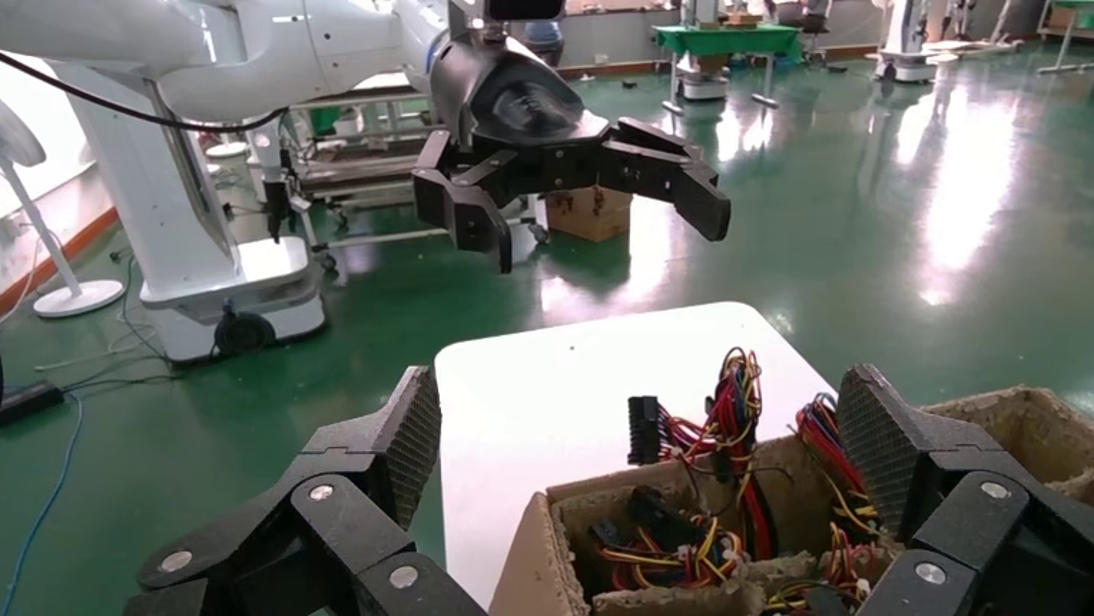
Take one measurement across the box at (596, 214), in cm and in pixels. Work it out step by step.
True span ~ 43.9 cm
Endpoints: (547, 214), (629, 214)
Span in pixels = 629 - 547 = 82 px
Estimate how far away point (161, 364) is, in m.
2.16
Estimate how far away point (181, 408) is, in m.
1.95
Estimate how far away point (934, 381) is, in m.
1.91
